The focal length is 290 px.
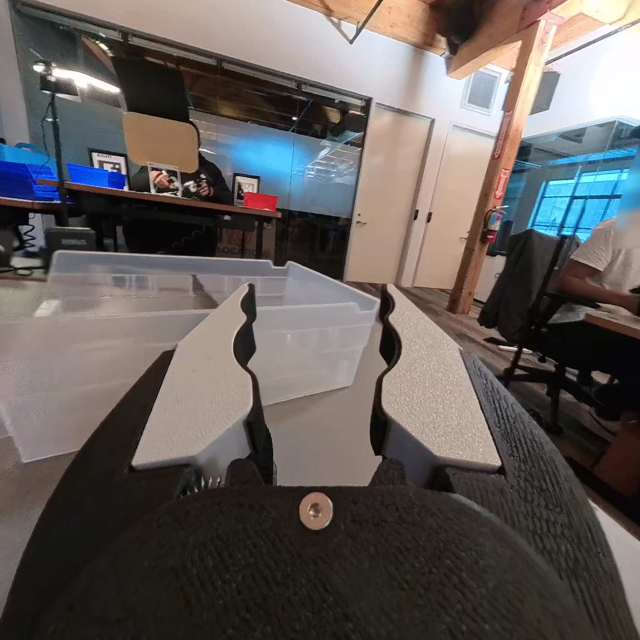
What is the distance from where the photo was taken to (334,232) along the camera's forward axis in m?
4.17

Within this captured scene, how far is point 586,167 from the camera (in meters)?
3.98

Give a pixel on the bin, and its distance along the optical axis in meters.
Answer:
(309, 331), 0.257 meters

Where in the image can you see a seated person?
[607,283]

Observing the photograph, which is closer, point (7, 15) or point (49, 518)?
point (49, 518)

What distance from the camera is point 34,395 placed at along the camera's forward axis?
169 mm

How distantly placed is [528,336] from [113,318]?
1850mm

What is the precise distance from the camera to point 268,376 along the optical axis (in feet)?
0.84

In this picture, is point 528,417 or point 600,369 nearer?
point 528,417

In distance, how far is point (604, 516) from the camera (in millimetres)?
210

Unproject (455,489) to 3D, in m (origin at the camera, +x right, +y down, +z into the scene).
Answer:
(0.027, 0.033, 0.058)

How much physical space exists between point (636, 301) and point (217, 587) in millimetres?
1774

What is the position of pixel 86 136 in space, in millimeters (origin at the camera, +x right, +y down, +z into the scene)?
(-2527, -1997, 3040)

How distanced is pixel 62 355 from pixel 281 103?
424.4 centimetres

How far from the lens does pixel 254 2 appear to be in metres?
2.95

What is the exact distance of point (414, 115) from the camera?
3.83 metres

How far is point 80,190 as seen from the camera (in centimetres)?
148.3

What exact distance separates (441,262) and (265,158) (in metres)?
3.17

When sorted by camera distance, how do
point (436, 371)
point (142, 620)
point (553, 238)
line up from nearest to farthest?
1. point (142, 620)
2. point (436, 371)
3. point (553, 238)
